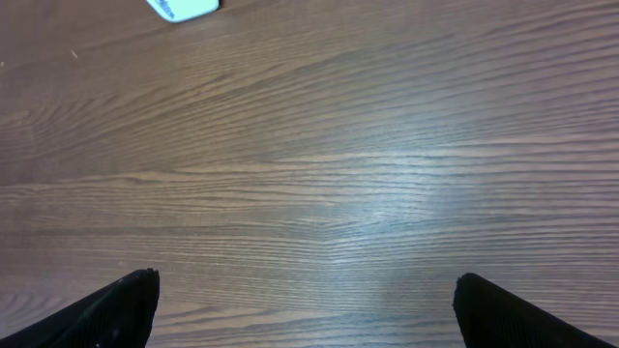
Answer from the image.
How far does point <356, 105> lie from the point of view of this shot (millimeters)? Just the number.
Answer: 346
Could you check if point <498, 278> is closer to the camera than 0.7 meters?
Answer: yes
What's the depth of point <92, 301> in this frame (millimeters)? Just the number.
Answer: 71
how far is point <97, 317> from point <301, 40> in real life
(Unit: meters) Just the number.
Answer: 0.369
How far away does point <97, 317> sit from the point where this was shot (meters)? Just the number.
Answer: 0.069
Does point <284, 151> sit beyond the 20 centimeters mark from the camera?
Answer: yes
